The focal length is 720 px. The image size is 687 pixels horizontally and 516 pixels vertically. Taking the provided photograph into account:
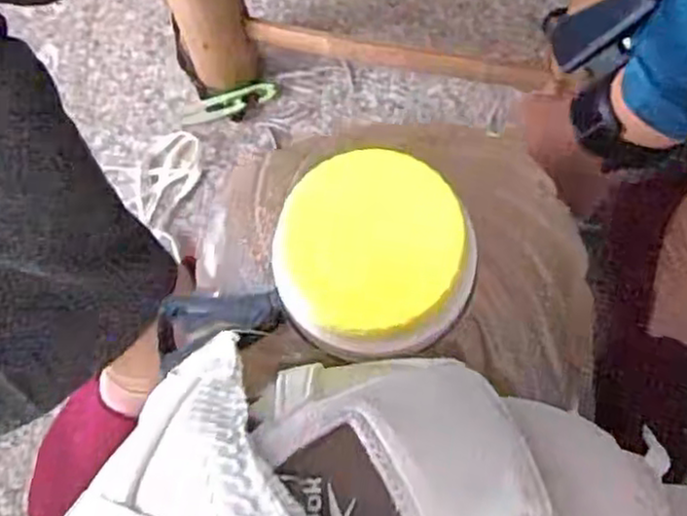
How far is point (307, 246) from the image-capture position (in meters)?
0.220

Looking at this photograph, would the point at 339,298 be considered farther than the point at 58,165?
No

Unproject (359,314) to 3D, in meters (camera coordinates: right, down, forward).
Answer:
(0.005, 0.017, 0.212)

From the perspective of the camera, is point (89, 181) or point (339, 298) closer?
point (339, 298)

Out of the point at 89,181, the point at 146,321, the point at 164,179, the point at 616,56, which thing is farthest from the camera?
the point at 164,179

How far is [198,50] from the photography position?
64.2 cm

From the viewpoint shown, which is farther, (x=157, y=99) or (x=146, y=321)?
(x=157, y=99)

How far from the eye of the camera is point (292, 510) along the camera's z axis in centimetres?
13.7

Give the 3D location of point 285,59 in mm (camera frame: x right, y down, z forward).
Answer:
(-57, -196, 713)

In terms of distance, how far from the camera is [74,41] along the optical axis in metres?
0.735

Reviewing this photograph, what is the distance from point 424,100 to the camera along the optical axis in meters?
0.699

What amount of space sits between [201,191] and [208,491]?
1.823 feet

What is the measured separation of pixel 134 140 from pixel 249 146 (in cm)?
11.4

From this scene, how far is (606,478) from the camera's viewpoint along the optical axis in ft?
0.534

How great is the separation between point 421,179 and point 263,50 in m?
0.535

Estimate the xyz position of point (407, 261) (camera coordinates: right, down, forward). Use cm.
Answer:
(1.9, 0.1, 21.5)

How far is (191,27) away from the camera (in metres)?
0.625

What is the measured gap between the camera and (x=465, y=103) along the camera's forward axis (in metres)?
0.697

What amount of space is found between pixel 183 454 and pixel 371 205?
0.097 m

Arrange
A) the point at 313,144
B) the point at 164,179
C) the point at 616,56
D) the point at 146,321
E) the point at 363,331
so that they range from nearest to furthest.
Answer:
the point at 363,331 → the point at 313,144 → the point at 616,56 → the point at 146,321 → the point at 164,179

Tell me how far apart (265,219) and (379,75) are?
1.486ft

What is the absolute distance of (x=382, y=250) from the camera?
0.218 meters

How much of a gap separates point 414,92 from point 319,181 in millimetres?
502
